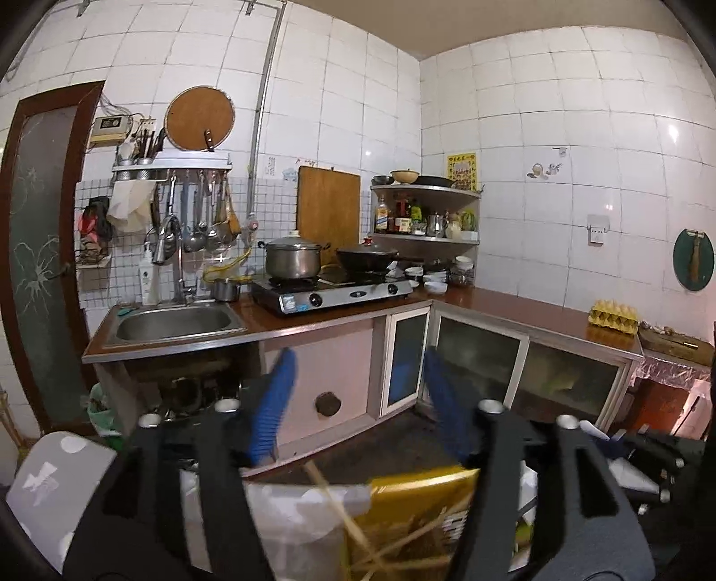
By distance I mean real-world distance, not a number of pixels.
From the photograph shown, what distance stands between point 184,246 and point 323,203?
819 mm

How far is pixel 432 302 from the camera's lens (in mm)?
1408

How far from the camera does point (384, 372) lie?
129.5 cm

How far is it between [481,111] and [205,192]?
1.86 meters

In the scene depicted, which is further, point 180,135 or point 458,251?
point 458,251

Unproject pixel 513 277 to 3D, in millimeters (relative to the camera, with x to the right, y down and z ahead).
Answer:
(1000, -45, 1576)

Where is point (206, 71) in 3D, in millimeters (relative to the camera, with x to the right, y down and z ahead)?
(-792, -1121, 956)

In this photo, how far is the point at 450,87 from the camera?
171.3 cm

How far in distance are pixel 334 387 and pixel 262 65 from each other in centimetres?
177.1

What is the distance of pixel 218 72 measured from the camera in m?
1.00

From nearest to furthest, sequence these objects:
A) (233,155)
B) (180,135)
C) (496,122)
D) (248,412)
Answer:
(248,412), (180,135), (233,155), (496,122)

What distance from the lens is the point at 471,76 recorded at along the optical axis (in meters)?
1.55

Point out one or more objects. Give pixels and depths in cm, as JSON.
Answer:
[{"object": "sink", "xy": [178, 322], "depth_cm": 86.1}, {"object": "yellow utensil holder", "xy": [416, 500], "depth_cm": 16.0}, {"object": "counter", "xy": [514, 309], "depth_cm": 126.0}]

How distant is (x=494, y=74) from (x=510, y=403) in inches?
84.62

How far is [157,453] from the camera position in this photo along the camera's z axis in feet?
0.18

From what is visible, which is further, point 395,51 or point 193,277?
point 395,51

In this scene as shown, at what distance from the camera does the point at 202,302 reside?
1.10 meters

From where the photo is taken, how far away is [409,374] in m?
1.45
